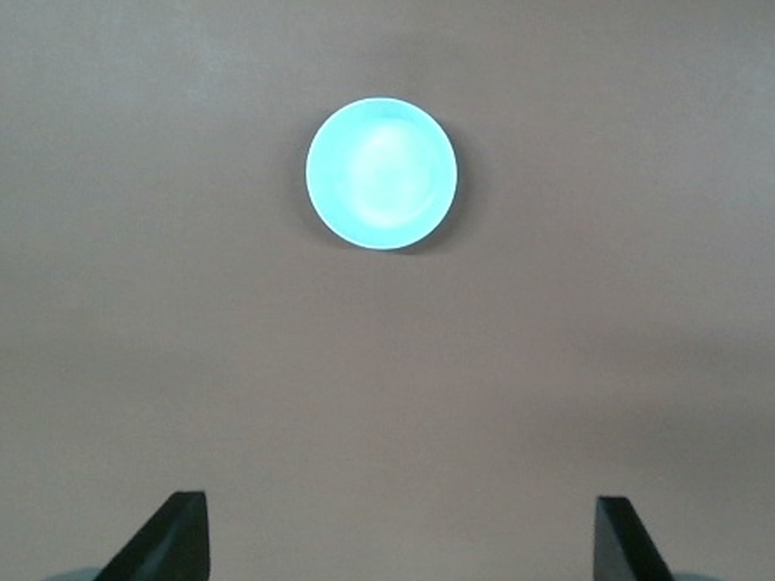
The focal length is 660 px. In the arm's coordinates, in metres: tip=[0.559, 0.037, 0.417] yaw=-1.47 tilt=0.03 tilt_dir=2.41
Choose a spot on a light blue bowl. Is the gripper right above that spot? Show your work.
Light blue bowl: at (381, 157)
Where the gripper would land: (445, 273)
Offset right in the picture ≈ -0.052 m
Offset up in the picture ≈ 0.102 m
Picture right, in the arm's axes = (cos(yaw), sin(yaw)) = (cos(-1.47), sin(-1.47)) = (0.101, -0.995)
Picture up, in the arm's axes = (-sin(yaw), cos(yaw)) = (0.995, 0.101)
Move = offset right × picture right + offset up × picture up = -0.052 × (0.101, -0.995) + 0.102 × (0.995, 0.101) = (0.096, 0.062) m
Goal = tip + move = (0.559, 0.037) + (0.096, 0.062) = (0.655, 0.099) m
Distance to move = √(0.096² + 0.062²) = 0.114 m
Lined up (within 0.02 m)? 0.114 ≥ 0.02, so no
